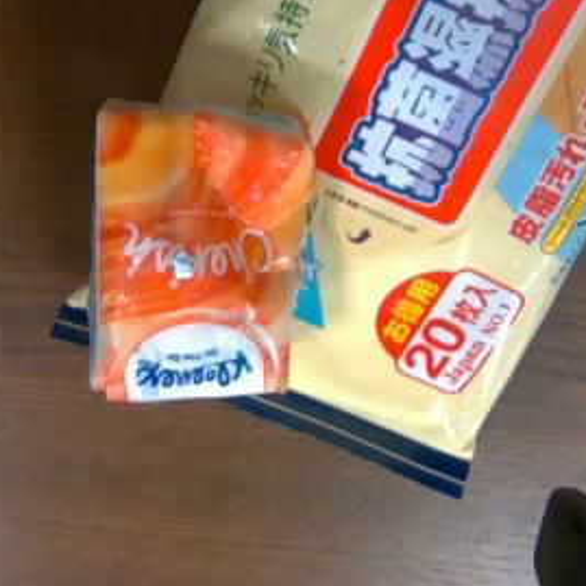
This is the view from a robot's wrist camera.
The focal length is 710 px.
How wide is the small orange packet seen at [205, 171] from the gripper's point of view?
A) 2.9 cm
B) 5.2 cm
B
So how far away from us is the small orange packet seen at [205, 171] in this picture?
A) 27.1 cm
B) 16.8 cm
B
